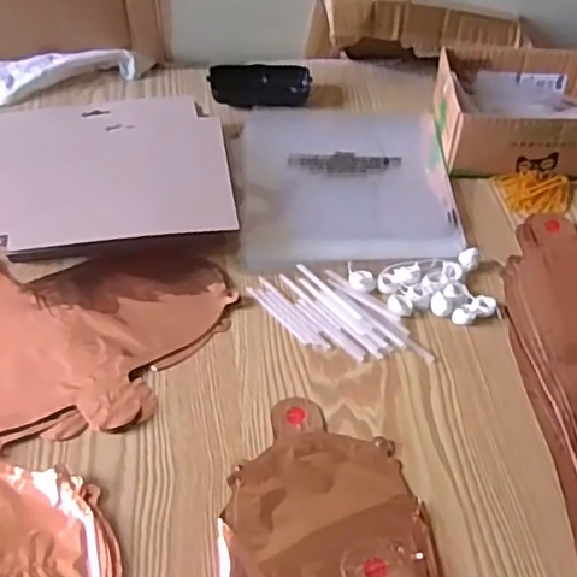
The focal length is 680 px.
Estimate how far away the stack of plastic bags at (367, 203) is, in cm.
67.7
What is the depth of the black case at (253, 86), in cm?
74.2
